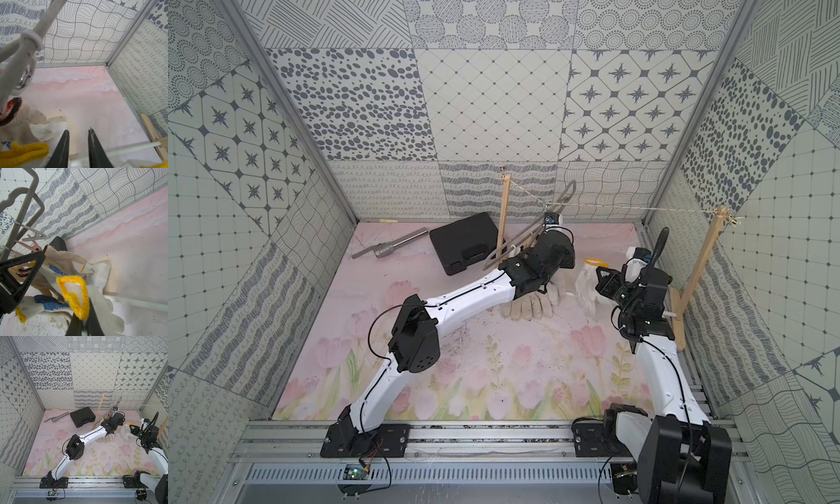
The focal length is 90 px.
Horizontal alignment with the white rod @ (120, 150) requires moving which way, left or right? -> right
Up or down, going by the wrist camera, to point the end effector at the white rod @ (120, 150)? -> down
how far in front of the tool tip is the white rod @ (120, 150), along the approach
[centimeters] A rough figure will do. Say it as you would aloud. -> twelve centimetres
